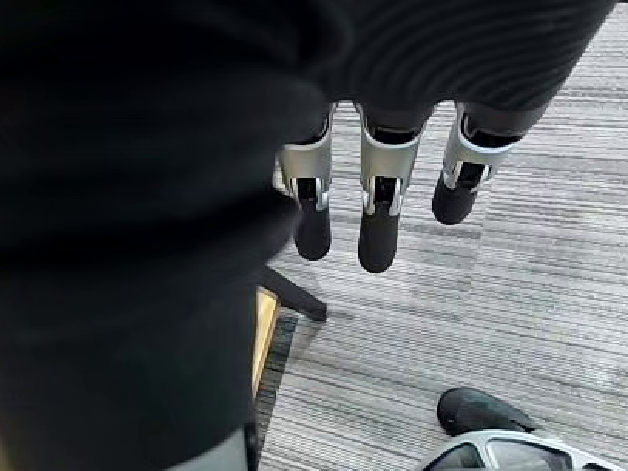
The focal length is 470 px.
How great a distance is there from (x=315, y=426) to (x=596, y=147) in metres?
0.50

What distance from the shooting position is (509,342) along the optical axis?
0.53m

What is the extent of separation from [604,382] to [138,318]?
566mm

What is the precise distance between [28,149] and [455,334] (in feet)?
1.85

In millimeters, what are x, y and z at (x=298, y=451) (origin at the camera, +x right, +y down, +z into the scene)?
(-20, 278, 578)

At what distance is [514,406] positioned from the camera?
50.0 cm

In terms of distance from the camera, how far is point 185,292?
0.05m

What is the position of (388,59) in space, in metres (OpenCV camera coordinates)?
(0.010, -0.024, 0.067)

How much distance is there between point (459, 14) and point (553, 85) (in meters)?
0.04

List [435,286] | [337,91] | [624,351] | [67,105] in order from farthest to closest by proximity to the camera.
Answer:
[435,286] > [624,351] > [337,91] > [67,105]

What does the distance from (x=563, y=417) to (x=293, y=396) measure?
0.33 m

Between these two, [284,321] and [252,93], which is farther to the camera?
[284,321]

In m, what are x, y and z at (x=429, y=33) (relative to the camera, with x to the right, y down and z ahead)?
(0.015, -0.026, 0.062)

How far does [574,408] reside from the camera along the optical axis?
0.48m

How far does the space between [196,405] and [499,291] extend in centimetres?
55.4

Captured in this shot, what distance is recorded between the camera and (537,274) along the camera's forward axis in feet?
1.77

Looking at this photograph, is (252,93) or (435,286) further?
(435,286)

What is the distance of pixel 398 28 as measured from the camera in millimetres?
61

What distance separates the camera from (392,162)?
0.472ft

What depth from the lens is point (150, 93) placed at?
0.138 feet

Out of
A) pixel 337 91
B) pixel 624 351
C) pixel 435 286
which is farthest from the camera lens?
pixel 435 286

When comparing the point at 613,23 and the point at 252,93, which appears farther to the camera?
the point at 613,23

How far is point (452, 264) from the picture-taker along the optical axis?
1.914 feet
